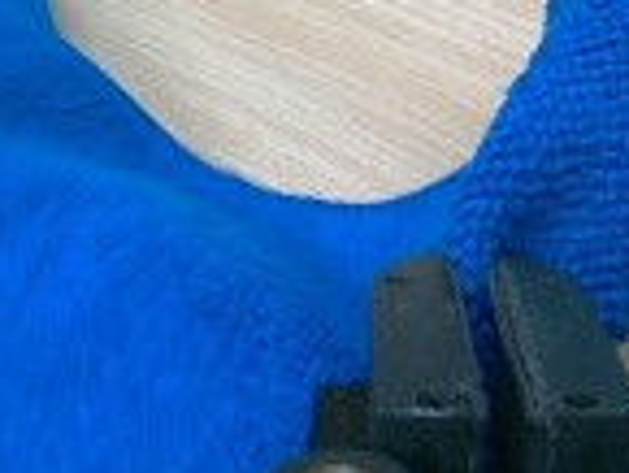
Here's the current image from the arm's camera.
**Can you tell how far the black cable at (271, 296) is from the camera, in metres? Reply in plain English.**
There isn't a black cable in this view.

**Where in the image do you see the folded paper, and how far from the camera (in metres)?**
I don't see any folded paper in this image.

